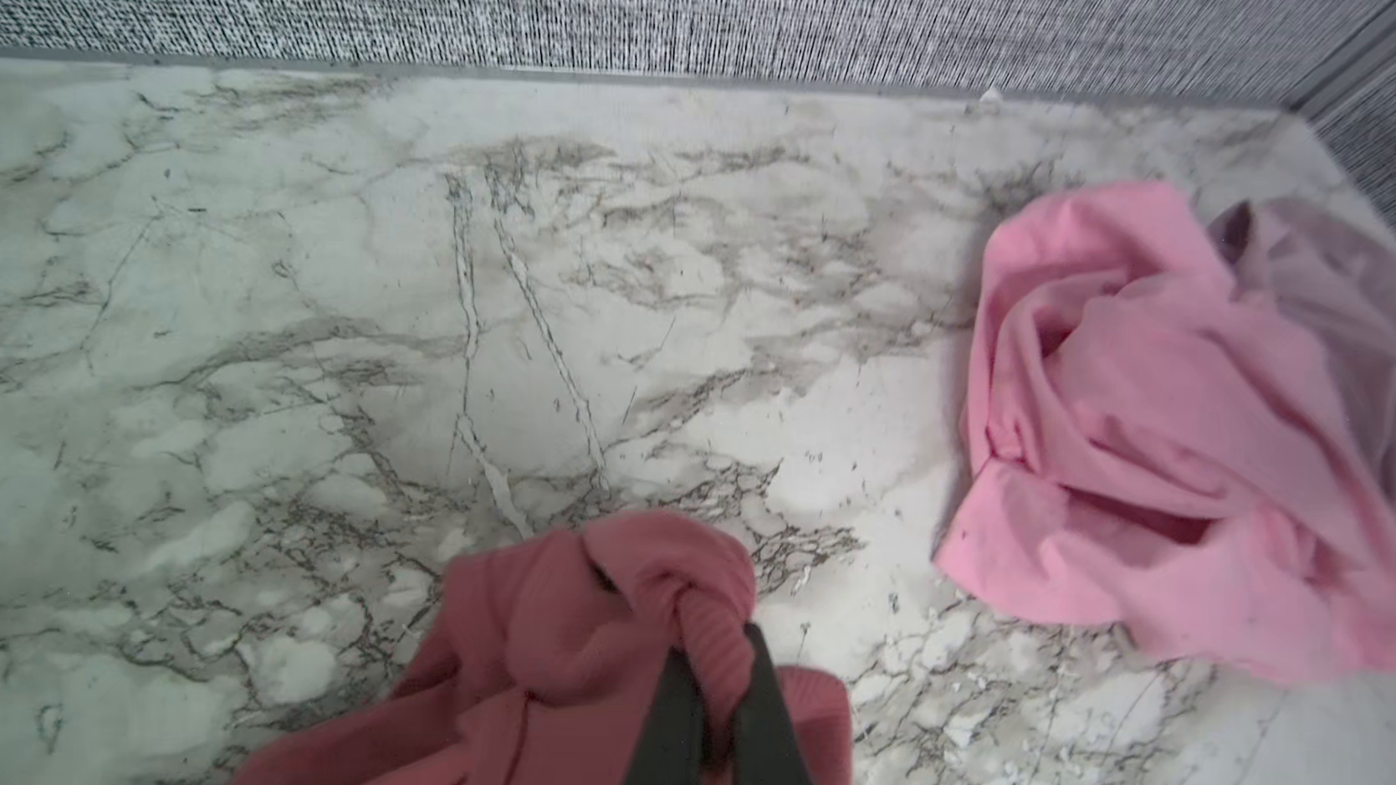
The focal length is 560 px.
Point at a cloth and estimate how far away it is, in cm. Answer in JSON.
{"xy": [1176, 502], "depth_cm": 25.0}
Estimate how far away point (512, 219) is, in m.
0.34
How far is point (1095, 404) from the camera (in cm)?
26.6
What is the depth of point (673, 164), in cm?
38.5
